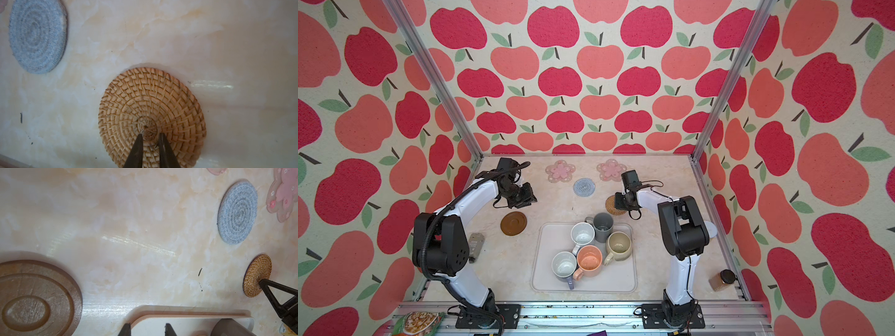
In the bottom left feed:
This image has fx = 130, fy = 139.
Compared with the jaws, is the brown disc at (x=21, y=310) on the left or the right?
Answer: left
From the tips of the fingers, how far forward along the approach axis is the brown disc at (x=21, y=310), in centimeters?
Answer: approximately 4.0 centimeters
